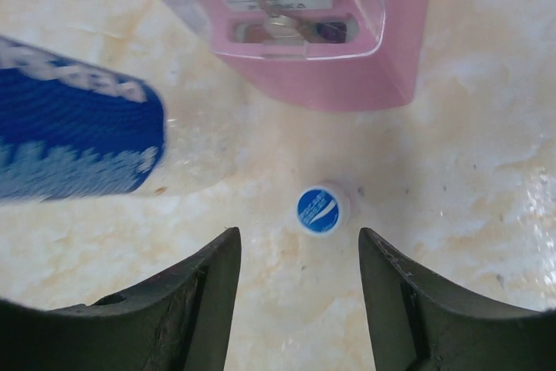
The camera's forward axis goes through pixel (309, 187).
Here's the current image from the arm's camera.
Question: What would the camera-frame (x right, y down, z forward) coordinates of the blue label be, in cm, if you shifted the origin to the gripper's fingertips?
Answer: -8.4, -3.5, -2.9

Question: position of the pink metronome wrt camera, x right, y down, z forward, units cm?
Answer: 0.5, -5.2, 13.0

